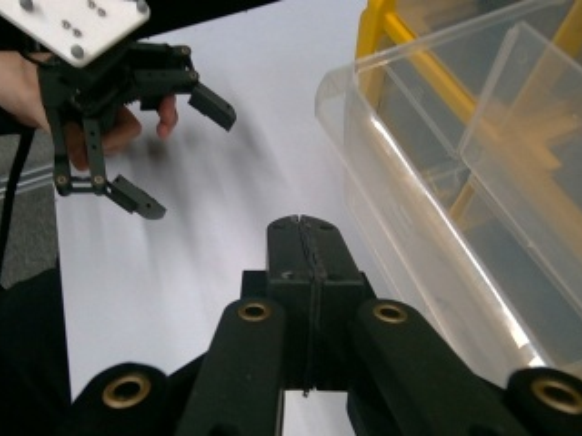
Is the camera more than 160 mm away from pixel (126, 140)? Answer yes or no.
Yes.
Is pixel (235, 35) more remote from the camera than pixel (228, 249)? Answer yes or no.
Yes.
How far is pixel (226, 29) from me, looking through this camera? No need to be exact. Reply in plain English.
Estimated at 472 mm.
What's the distance from my viewpoint to pixel (104, 95)? No need to be exact. Reply in plain English.
I'd say 262 mm.
Which is further off, pixel (351, 304) or pixel (148, 213)? Reply in plain English.
Probably pixel (148, 213).
